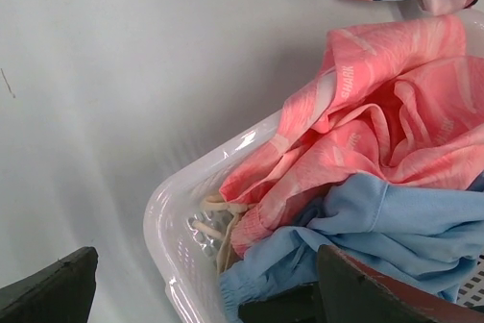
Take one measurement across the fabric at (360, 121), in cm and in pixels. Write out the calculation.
Real size ≈ 12.0 cm
Endpoints: (333, 30), (377, 176)
Size in the image = √((377 - 333)² + (176 - 30)²) = 152 px
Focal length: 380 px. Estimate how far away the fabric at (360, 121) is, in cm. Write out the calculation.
Distance = focal length · real size / size in the image = 380 · 12.0 / 152 = 30.0 cm
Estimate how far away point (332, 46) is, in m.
0.281
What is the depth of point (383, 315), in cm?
9.2
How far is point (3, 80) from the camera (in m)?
0.310
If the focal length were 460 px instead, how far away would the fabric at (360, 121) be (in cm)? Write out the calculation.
Distance = focal length · real size / size in the image = 460 · 12.0 / 152 = 36.3 cm
